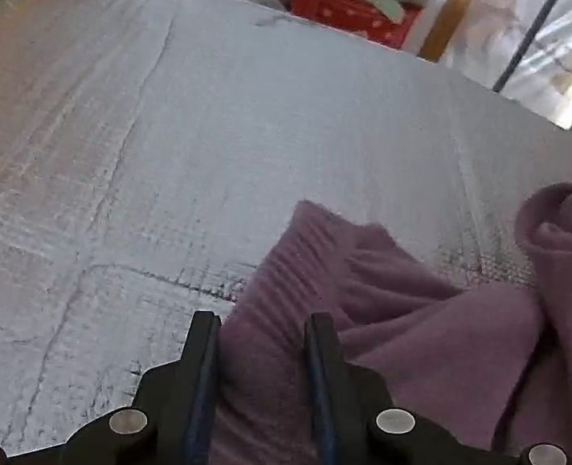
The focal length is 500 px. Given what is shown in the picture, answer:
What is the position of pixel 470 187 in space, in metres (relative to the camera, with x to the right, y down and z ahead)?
(0.137, -0.032, 0.350)

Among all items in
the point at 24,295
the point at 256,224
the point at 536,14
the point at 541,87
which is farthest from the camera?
the point at 541,87

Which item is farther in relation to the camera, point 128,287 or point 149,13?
point 149,13

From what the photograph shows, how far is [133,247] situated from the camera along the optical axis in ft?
0.732

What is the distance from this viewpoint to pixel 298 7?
106.8cm

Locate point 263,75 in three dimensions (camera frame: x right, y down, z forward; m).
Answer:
(-0.017, -0.117, 0.357)

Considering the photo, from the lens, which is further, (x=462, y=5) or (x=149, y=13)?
(x=462, y=5)

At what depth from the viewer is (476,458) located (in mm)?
74

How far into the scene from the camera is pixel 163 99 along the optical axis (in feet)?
0.990

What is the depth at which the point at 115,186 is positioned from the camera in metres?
0.242

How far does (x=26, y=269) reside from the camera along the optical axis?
196 millimetres

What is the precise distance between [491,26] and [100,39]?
1586 millimetres

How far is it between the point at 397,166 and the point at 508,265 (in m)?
0.103

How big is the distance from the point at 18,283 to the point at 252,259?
111 mm

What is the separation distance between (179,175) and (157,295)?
7.7cm

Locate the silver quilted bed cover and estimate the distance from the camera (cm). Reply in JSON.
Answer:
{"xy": [46, 209], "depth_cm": 21.9}

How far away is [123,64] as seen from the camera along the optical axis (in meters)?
0.314

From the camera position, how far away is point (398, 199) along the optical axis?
1.021 ft
